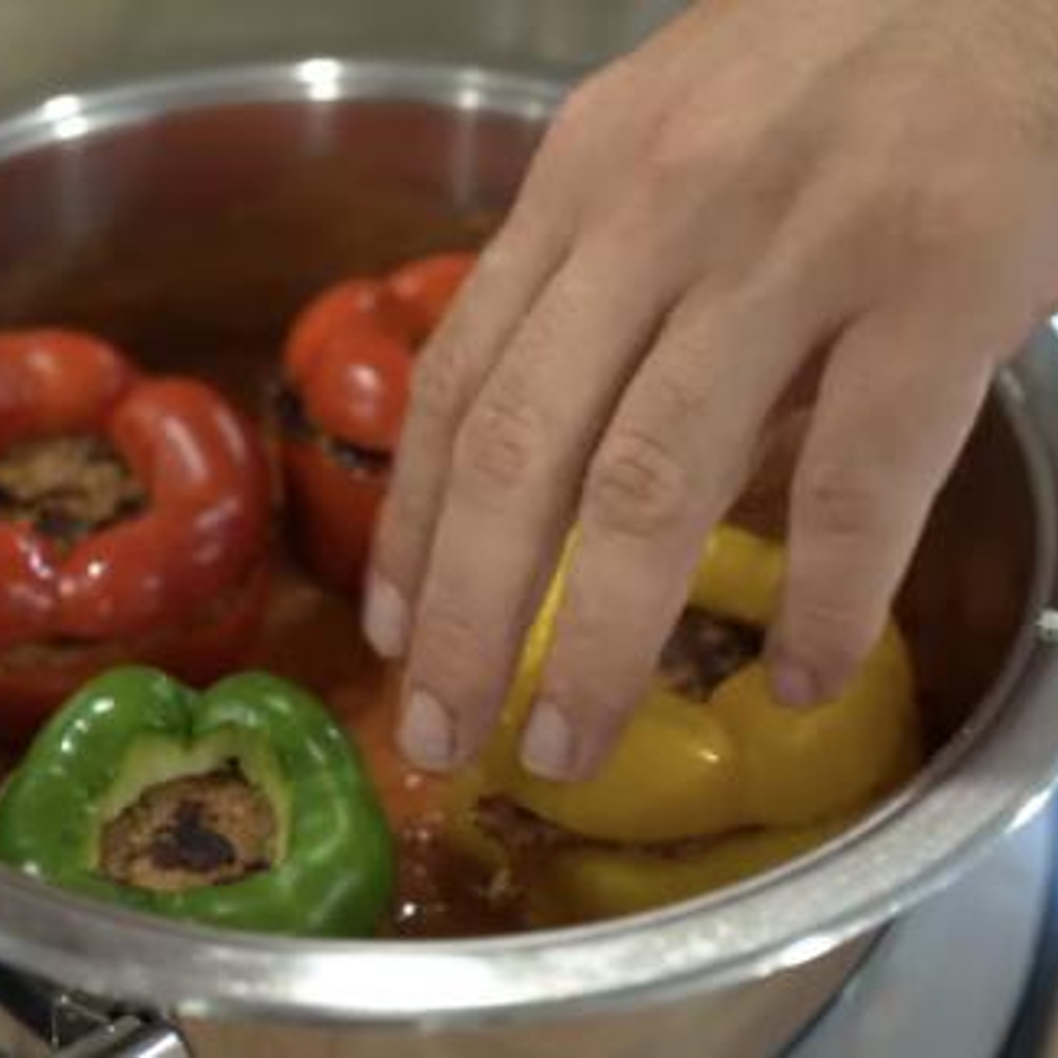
- how wide the yellow stuffed pepper located at column 688, row 766 is?
- Roughly 8.4 centimeters.
- How far is the pot rim located at column 320, row 971 to the red stuffed pepper located at column 43, row 525?
- Best guess: 19.7 centimeters.
- Which sits closer to the camera, the red stuffed pepper located at column 43, row 525 or the pot rim, in this frame?
- The pot rim is nearer.
